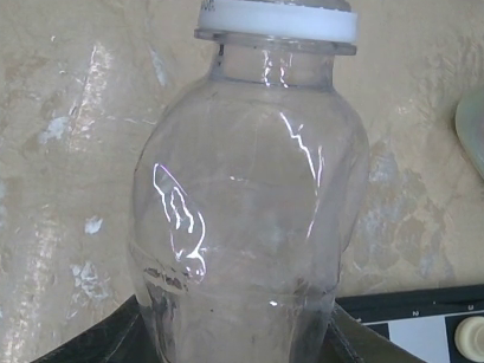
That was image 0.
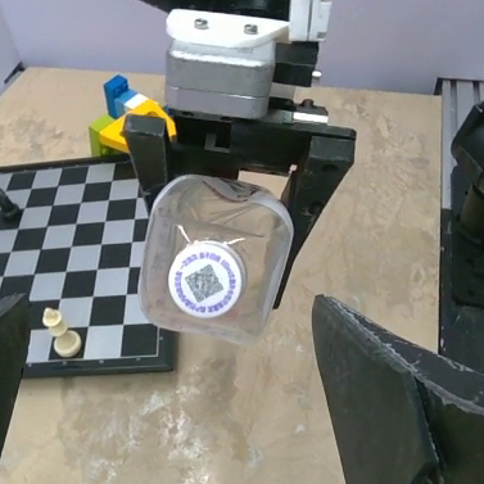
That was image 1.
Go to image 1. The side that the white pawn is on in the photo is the left.
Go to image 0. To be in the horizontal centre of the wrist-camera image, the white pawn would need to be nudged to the left.
